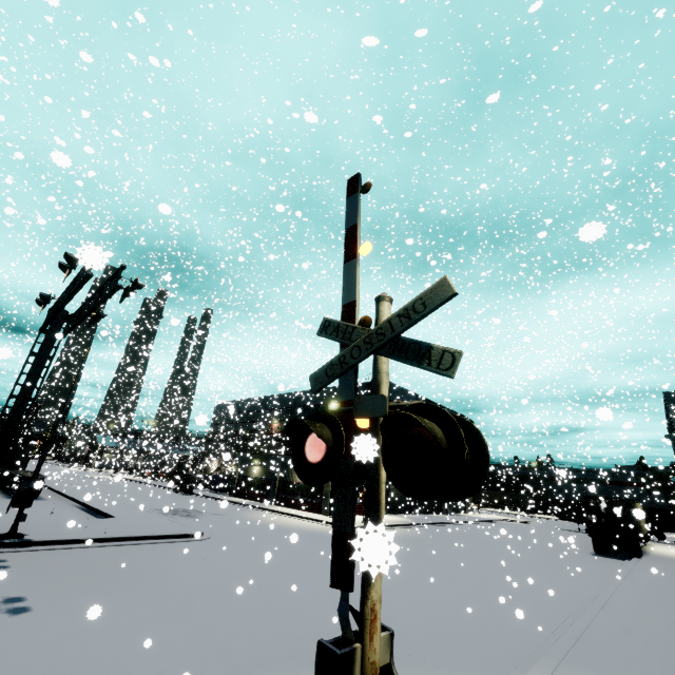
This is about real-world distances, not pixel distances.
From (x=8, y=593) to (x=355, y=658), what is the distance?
11.2 m

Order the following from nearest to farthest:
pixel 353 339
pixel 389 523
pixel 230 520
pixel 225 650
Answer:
pixel 353 339, pixel 225 650, pixel 230 520, pixel 389 523

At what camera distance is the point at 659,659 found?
784 cm

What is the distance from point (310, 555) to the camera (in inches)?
629

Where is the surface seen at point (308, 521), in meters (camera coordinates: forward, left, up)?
(27.36, 2.35, -14.92)

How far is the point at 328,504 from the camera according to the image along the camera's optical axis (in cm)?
3103

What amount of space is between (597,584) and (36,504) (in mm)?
34617

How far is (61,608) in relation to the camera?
8.09 metres

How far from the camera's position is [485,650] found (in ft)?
26.5

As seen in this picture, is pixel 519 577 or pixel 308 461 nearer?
pixel 308 461

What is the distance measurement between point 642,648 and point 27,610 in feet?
48.7

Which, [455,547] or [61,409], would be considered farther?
[455,547]

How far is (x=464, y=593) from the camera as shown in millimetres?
12406

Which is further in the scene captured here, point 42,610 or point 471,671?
point 42,610

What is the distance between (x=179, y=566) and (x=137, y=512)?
12607 millimetres

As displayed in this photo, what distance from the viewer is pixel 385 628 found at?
3020 mm

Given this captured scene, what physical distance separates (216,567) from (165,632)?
5.57 meters

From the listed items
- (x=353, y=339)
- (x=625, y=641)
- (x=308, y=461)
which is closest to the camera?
(x=308, y=461)

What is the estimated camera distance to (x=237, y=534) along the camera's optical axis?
19344 mm

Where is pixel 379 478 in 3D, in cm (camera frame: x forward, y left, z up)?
(314, -39, -131)

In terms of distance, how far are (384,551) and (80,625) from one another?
10.0 m

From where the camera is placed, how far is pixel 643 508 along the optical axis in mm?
37312

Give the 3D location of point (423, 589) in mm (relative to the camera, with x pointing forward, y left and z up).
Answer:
(12430, -3166, -9264)
